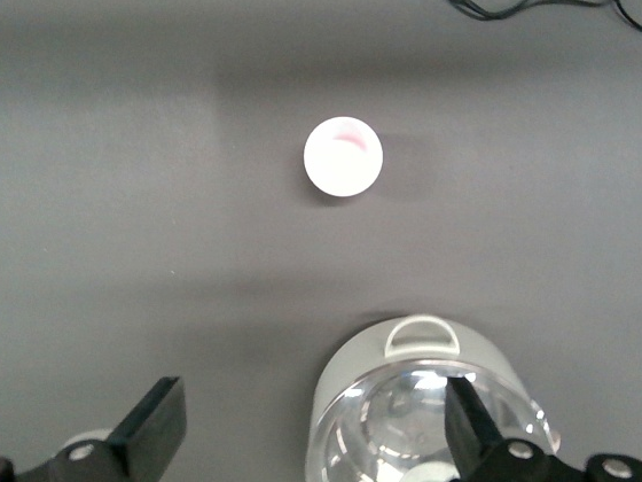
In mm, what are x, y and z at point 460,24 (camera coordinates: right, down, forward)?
(156, -242, 485)

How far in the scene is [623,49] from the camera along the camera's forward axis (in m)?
0.47

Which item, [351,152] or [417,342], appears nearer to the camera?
[417,342]

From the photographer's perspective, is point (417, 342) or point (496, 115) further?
point (496, 115)

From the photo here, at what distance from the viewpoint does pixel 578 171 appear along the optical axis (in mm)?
497

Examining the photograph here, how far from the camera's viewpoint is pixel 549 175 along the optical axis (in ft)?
1.64

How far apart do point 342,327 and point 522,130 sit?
1.030ft

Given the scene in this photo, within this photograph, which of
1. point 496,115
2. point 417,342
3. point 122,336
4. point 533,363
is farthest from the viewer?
point 122,336

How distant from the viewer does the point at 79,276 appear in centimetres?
56.5

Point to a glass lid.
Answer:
(424, 418)

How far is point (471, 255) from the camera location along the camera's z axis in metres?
0.52

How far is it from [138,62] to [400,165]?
328 millimetres

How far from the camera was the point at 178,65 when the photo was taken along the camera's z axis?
515mm

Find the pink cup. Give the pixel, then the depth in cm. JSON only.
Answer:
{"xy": [344, 156], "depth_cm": 50.8}

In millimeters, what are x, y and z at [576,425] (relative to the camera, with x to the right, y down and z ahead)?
(320, 231, 544)

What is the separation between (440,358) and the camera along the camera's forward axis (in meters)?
0.41

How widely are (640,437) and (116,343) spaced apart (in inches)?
26.48

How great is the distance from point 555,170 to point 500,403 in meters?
0.27

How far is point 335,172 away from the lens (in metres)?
0.51
